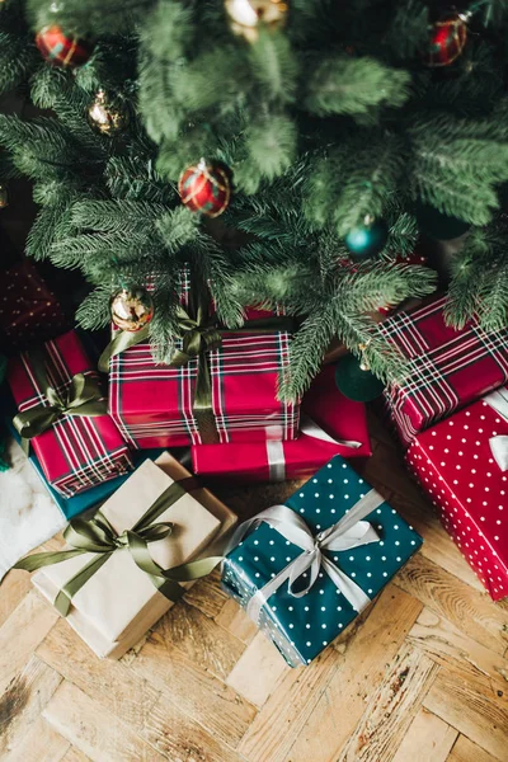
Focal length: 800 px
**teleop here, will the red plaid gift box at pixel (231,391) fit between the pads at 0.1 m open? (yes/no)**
no

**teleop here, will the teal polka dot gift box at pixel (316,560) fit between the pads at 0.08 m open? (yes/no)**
no

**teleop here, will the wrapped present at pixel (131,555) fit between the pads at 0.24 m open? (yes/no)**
yes

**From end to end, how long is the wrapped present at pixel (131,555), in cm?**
approx. 23.1 cm

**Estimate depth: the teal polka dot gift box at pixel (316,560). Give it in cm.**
approx. 95.1 cm

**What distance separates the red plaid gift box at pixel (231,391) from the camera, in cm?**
approx. 94.4 cm

